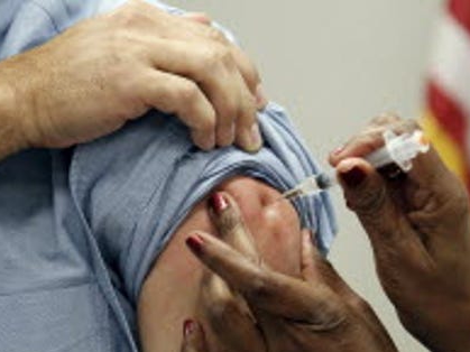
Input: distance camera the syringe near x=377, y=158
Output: 101.6 centimeters
